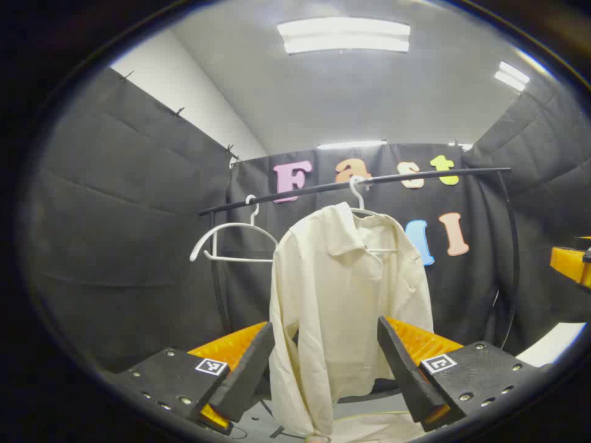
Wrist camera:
### Compared with pixel (447, 320), is the black rail seen at (422, 175) closer to the camera? Return a boolean.
True

### Is it the case that pixel (224, 245) lies farther from the camera than the cream long-sleeved shirt seen at (334, 295)? Return a boolean.
True

### Along the viewing direction, how far away is pixel (327, 302) (centimetres)? Reply in plain English.
33.9cm or so.

### Depth reading at pixel (407, 93) (centimetres)? Reply in plain English.
Its depth is about 153.1cm.

### Do you think pixel (300, 132) or pixel (315, 257) is closer to the camera? Reply in plain English.
Pixel (315, 257) is closest.

### Work out how far pixel (407, 168) is from the camera's viewpoint. (Unit: centimetres) Reply in plain English.
Close to 109.5cm.

